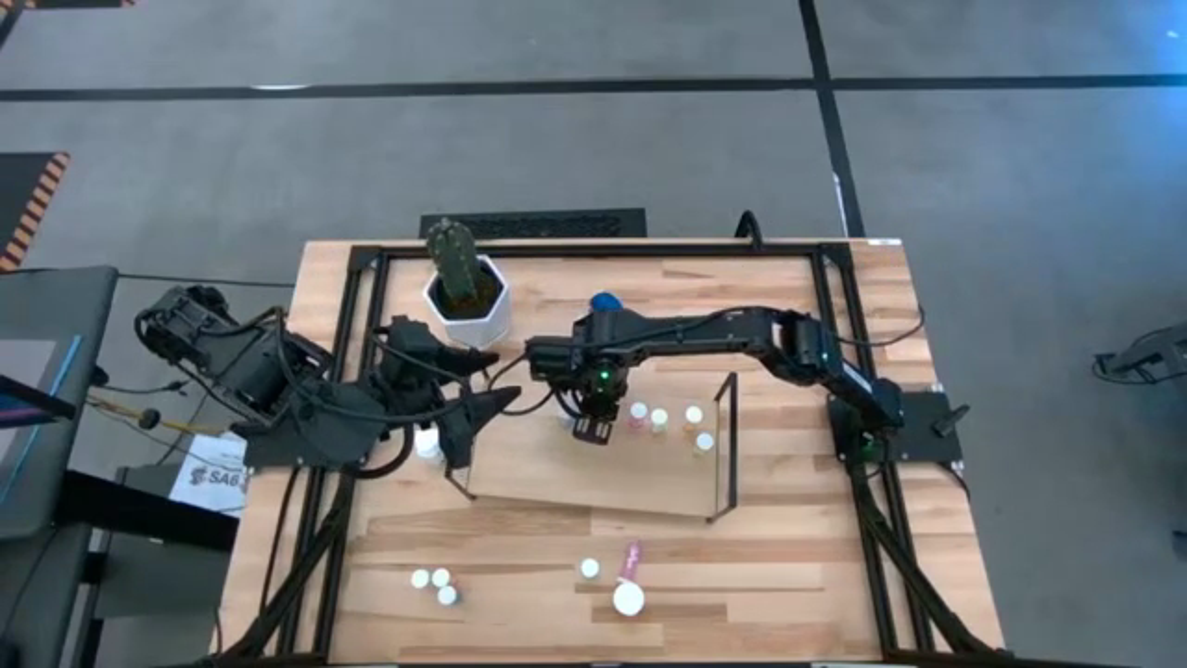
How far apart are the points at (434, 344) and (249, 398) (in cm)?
16.6
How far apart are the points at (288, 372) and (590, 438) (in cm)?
45.1
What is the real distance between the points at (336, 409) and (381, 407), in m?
0.084
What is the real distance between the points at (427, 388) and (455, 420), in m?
0.053
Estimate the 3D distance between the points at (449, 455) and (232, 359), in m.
0.214
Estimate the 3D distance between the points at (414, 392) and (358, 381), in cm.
5.7
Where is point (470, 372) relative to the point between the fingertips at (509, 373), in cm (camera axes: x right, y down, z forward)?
-4.5, -0.1, 1.3
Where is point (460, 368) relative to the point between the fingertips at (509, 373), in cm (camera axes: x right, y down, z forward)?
-5.4, -0.6, 0.5
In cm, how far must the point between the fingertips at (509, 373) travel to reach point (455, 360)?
6.0
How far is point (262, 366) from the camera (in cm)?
52.0
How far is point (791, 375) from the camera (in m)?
0.738
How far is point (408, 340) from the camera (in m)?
0.539
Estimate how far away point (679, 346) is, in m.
0.730
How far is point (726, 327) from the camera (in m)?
0.719
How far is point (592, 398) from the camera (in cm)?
90.8
